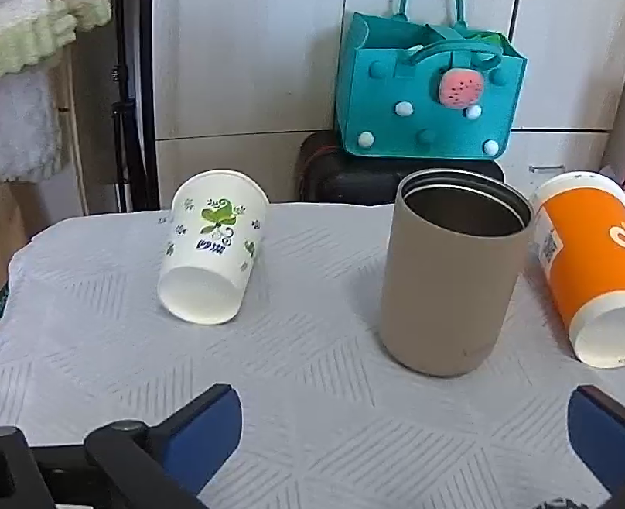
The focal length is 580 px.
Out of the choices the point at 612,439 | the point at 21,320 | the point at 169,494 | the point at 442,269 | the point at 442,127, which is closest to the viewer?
the point at 169,494

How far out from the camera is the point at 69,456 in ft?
0.296

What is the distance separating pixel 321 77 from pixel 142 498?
1.017 metres

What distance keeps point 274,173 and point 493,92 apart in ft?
1.442

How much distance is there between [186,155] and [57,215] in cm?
37.0

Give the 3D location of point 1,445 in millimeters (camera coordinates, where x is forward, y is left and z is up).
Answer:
(88, 56, -33)

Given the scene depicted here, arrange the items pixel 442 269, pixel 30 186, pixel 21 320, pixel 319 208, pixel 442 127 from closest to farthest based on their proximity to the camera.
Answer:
pixel 442 269
pixel 21 320
pixel 319 208
pixel 442 127
pixel 30 186

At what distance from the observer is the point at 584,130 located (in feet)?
4.017

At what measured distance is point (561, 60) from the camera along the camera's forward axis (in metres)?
1.105

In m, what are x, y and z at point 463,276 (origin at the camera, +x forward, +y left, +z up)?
(0.286, -0.076, -0.011)

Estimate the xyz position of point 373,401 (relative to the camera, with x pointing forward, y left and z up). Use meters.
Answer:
(0.314, -0.033, -0.082)

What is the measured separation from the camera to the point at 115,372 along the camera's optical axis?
0.321 meters

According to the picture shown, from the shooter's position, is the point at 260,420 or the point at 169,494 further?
the point at 260,420

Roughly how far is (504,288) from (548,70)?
3.256 ft

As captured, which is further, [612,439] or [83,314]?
[83,314]

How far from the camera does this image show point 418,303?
0.307 meters

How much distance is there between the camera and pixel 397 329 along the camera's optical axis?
0.325 metres

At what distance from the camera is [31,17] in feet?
1.975

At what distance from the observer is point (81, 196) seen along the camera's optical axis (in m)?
1.178

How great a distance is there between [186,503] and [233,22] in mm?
972

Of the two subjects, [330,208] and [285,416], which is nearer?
[285,416]

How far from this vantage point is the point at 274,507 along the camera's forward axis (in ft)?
0.839

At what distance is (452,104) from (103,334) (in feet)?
2.264
